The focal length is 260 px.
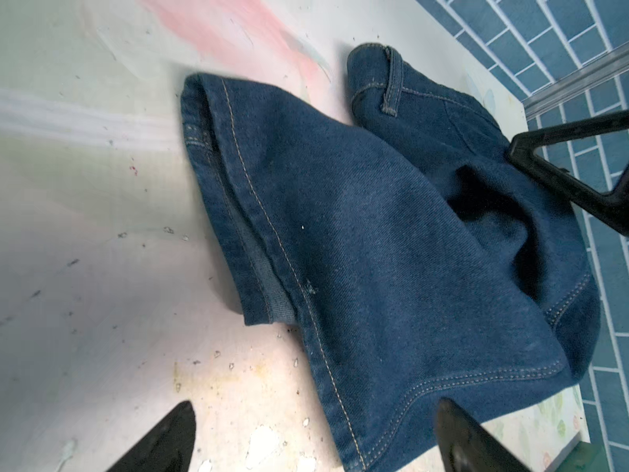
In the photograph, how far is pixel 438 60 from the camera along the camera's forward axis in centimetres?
37.8

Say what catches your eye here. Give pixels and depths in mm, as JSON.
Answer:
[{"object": "skirt", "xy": [354, 245], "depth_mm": 153}]

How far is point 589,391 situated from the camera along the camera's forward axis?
502 mm

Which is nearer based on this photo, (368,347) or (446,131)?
(368,347)

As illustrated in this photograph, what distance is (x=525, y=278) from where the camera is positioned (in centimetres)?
18.2

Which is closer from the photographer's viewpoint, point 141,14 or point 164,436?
point 164,436

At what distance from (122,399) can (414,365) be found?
159 mm

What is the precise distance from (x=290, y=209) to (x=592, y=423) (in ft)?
2.435

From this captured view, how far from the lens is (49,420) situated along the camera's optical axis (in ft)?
0.349

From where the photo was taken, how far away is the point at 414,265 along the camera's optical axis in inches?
6.49

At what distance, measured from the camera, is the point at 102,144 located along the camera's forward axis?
5.37 inches

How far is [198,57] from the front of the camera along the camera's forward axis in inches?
6.84

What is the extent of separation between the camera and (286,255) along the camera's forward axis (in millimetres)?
155

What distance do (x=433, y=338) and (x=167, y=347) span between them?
15.4 cm

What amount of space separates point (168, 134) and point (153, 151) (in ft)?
0.044

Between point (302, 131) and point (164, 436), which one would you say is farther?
point (302, 131)

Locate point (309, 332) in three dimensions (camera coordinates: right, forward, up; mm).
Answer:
(-3, 151, -53)

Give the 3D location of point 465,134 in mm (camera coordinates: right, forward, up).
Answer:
(141, 250, 88)
